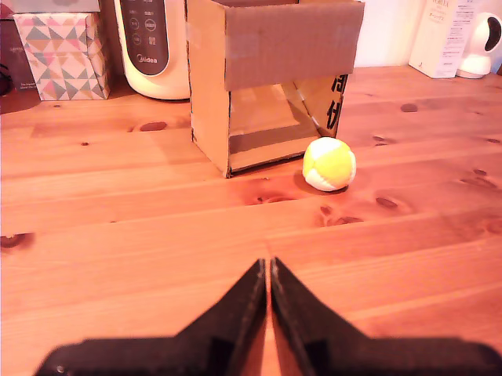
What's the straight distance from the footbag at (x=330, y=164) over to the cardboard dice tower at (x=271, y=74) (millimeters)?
About 111 millimeters apart.
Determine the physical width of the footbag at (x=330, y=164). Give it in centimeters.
About 5.5 centimeters, judging by the image.
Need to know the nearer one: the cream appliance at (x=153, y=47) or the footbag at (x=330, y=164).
I'd say the footbag.
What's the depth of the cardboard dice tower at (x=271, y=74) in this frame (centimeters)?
Roughly 36.2 centimeters from the viewpoint.
